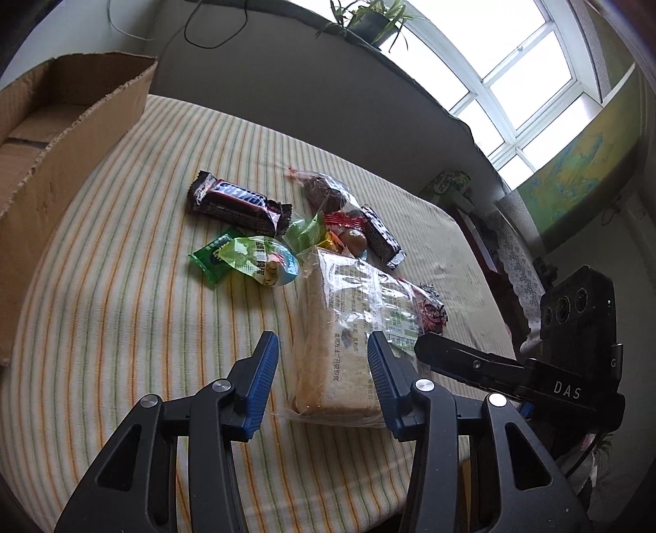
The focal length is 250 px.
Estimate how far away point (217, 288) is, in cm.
14.4
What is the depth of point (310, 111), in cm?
60.1
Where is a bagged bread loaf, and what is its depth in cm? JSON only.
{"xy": [347, 300], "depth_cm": 15.1}
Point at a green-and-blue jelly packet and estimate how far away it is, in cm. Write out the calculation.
Pixel: (260, 258)
Edges: (230, 240), (296, 277)
Size in the image = √((296 - 230)² + (277 - 240)²) = 76 px
True size ≈ 4.8 cm
Depth = focal length · true size / size in the image = 250 · 4.8 / 76 = 15.8 cm
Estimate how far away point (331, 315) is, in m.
0.140
